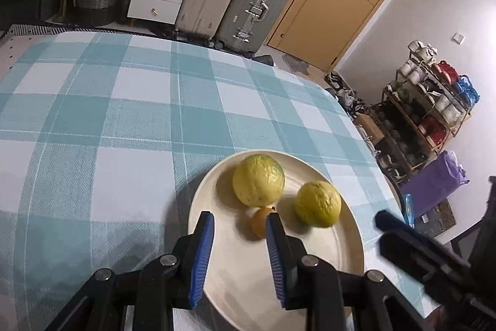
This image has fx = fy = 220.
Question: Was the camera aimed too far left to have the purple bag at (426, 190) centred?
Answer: yes

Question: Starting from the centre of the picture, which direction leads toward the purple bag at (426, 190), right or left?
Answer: right

